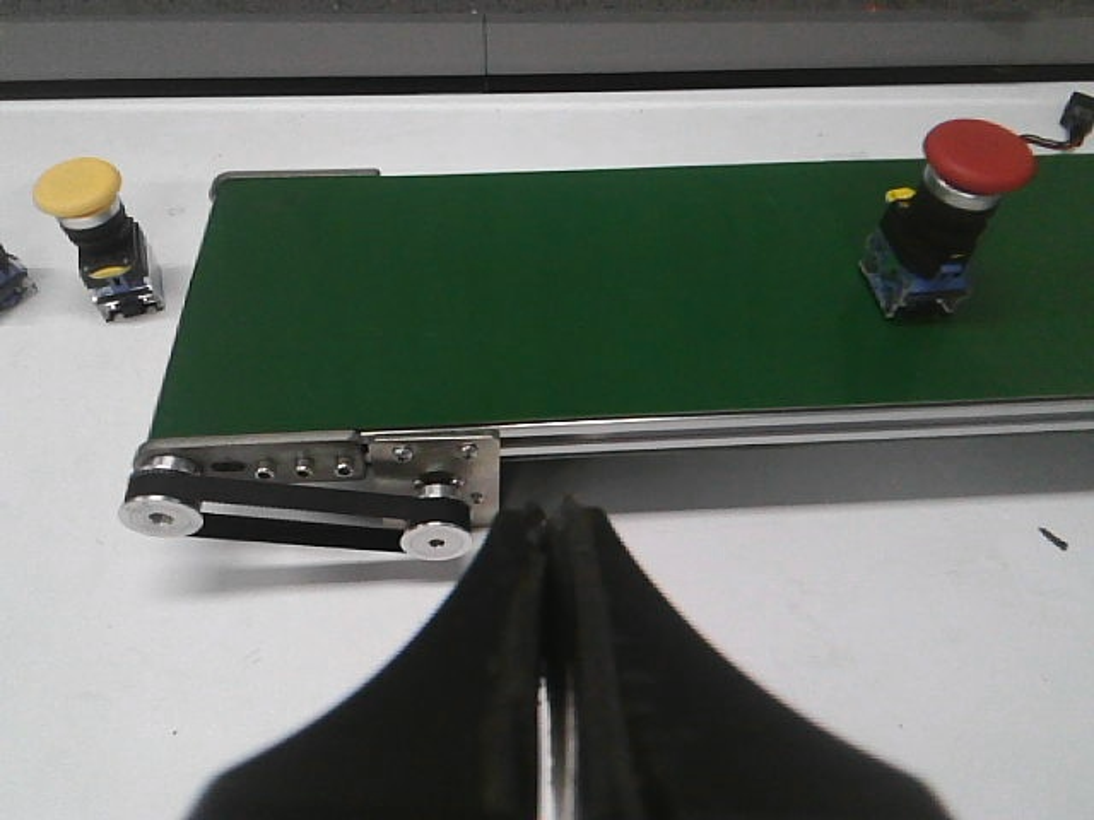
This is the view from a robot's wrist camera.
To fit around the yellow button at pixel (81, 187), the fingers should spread 37 mm.
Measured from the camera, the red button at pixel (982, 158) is 302 mm away.
